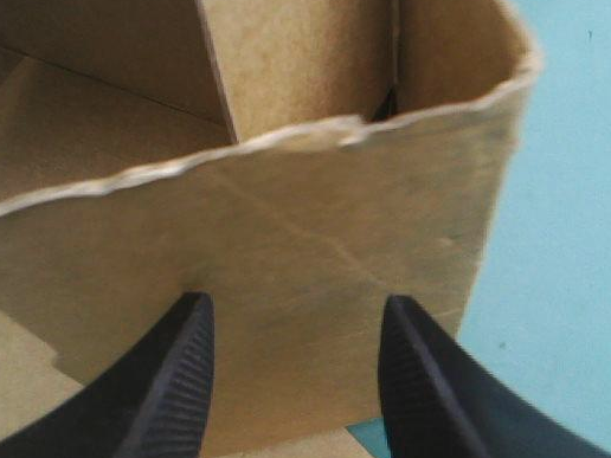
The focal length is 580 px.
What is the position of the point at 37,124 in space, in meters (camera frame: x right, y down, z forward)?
(-0.153, -0.059, 0.328)

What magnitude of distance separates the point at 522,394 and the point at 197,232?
18.1cm

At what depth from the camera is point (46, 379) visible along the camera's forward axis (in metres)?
0.275

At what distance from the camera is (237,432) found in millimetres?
223

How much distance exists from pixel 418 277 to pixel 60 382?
199mm

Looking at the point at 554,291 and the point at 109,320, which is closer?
the point at 109,320

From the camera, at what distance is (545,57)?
296 millimetres

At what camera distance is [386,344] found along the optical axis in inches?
4.53

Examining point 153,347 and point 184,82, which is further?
point 184,82

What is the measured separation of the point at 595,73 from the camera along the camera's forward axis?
0.947 ft

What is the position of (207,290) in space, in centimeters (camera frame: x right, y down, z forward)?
(-2.2, 1.4, 13.2)

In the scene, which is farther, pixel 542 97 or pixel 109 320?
pixel 542 97

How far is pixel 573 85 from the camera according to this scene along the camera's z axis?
28.8 centimetres

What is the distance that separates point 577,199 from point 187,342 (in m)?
0.224

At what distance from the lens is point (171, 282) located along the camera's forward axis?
12.7 centimetres

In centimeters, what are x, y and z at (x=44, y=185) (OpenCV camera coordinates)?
(-14.1, -2.4, 31.3)

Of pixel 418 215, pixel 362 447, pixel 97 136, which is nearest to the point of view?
pixel 418 215

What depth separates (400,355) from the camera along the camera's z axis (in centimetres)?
10.5

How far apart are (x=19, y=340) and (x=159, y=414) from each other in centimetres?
23.6

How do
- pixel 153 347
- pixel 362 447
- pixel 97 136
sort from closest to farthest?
pixel 153 347, pixel 362 447, pixel 97 136

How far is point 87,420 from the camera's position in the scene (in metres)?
0.075

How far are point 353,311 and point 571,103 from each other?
0.637ft

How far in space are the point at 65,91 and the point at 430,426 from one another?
311 mm
